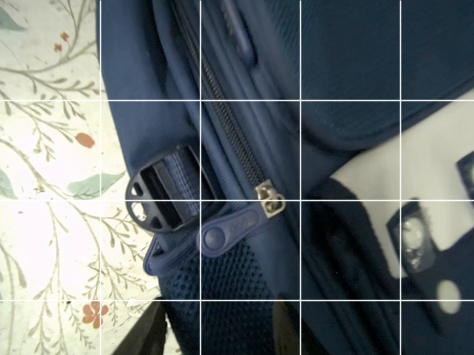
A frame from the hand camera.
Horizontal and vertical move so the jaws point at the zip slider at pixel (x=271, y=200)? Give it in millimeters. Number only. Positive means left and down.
-22, -41
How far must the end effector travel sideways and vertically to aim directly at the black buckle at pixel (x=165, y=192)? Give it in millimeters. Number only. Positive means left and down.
22, -46
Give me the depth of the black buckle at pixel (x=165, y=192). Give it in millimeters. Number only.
88
